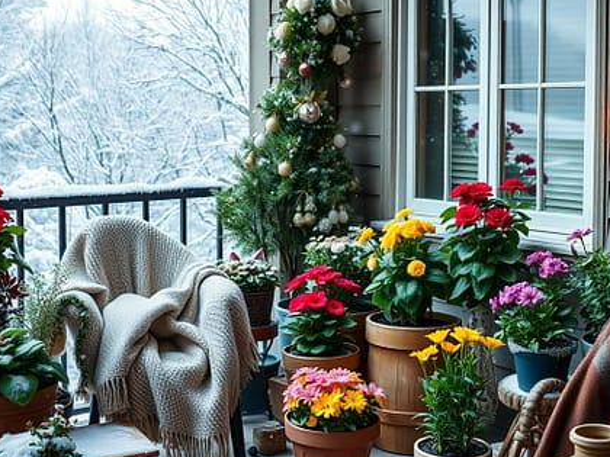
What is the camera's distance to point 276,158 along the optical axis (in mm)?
4280

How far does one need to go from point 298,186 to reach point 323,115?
0.34 m

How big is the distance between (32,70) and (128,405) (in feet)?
13.7

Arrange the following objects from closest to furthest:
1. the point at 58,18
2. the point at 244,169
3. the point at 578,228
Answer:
the point at 578,228 → the point at 244,169 → the point at 58,18

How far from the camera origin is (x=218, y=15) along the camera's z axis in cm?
706

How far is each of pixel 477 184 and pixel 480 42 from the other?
0.83 m

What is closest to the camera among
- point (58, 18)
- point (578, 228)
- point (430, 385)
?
point (430, 385)

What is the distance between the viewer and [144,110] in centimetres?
699

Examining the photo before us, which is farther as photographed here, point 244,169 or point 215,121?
point 215,121

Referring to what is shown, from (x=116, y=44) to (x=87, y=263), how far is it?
149 inches

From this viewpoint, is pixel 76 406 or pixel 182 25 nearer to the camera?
pixel 76 406

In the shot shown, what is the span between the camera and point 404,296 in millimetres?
3520

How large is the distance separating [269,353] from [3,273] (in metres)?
1.77

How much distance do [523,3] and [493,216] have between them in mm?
1019

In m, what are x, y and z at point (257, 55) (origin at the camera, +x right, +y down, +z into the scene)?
(-0.23, -0.86, 4.73)

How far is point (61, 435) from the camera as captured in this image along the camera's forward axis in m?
2.51

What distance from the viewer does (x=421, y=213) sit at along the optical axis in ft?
14.1

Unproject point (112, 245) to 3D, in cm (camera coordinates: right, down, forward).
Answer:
(-70, 6, 347)

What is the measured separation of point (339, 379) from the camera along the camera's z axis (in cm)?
294

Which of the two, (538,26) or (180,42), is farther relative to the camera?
(180,42)

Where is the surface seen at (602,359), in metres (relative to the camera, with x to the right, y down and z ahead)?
(0.88, 0.39, 2.82)

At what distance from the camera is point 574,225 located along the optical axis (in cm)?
367

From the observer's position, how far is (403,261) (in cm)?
359
